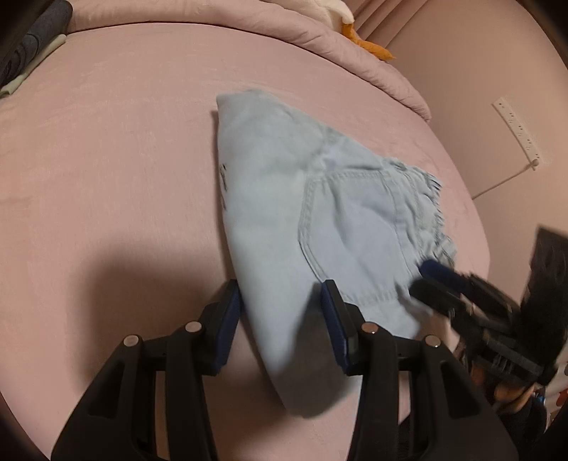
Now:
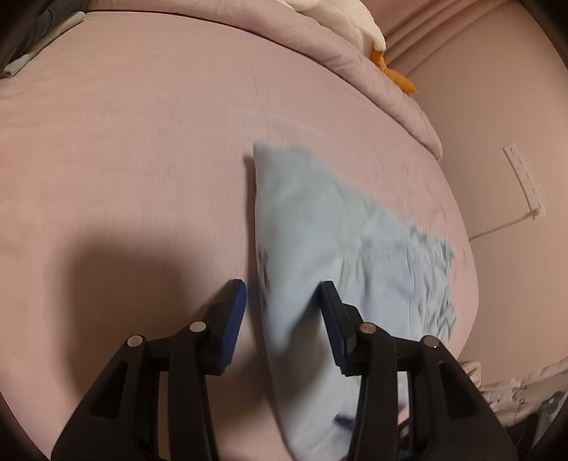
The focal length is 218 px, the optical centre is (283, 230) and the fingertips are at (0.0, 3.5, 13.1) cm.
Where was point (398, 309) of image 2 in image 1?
[380, 227]
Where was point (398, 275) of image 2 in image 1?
[373, 194]
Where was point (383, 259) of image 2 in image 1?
[350, 177]
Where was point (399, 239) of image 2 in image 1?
[369, 164]
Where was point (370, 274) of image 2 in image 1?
[338, 189]
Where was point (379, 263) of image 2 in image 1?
[346, 180]
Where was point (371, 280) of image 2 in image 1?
[339, 195]
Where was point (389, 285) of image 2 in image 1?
[364, 203]
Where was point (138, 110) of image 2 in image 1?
[124, 95]
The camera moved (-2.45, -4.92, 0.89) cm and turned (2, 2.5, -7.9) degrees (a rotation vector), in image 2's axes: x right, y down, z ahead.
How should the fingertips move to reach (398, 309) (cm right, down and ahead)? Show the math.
In image 1: (380, 227)
Lens distortion: too large to triangulate
Depth by eye ≈ 15.2 cm
Right of the camera ≈ 9.4 cm
Down from the camera ≈ 6.4 cm
Offset = (right, down, depth) − fingertips = (9.4, 6.4, 15.2) − (0.0, 3.5, 13.1) = (9.4, 2.9, 2.1) cm
Is that point where the fingertips would close? no
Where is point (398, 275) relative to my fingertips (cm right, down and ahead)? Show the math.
In image 1: (373, 194)
Lens distortion: too large to triangulate
Depth by eye ≈ 15.7 cm
Right of the camera ≈ 9.4 cm
Down from the camera ≈ 3.6 cm
Offset = (right, down, depth) − fingertips = (9.4, 3.6, 15.7) − (0.0, 3.5, 13.1) = (9.4, 0.1, 2.6) cm
Is that point where the fingertips would close? no
